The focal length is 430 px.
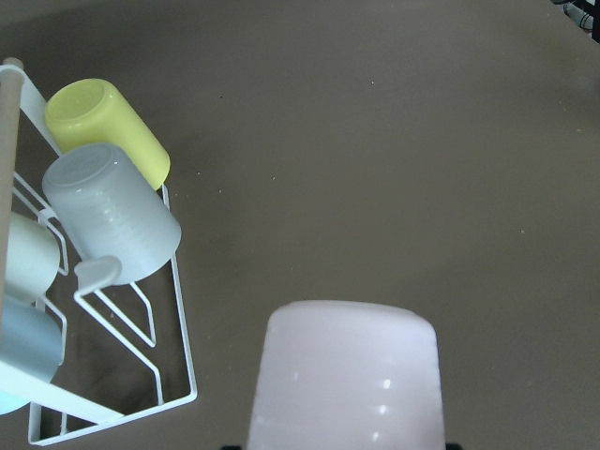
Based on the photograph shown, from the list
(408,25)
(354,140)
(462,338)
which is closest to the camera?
(462,338)

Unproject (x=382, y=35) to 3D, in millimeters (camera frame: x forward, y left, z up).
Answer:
(589, -111, 256)

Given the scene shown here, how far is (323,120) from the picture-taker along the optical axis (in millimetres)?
512

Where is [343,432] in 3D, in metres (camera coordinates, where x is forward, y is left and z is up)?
(0.111, -0.011, -0.053)

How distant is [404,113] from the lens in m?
0.511

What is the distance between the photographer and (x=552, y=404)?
1.115ft

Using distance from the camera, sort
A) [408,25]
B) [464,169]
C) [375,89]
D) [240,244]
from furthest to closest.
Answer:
[408,25] → [375,89] → [464,169] → [240,244]

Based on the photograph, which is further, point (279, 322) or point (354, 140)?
point (354, 140)

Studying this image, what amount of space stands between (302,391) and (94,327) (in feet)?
1.110

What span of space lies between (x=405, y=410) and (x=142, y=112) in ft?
1.681

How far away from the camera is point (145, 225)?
310mm

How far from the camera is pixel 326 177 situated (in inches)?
18.43

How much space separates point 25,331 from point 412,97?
0.455 metres

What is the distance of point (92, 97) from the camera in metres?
0.321

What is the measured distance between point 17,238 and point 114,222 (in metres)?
0.077

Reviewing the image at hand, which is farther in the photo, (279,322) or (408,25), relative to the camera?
(408,25)

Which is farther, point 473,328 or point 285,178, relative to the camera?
point 285,178

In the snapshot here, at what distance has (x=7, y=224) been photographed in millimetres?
260

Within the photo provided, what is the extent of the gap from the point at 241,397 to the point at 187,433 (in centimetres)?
4.9

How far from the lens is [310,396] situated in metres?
0.114

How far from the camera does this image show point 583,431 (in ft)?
1.078

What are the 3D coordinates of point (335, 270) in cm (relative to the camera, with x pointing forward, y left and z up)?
(41.1, -3.2, -4.4)

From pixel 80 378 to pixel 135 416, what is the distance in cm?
6.3
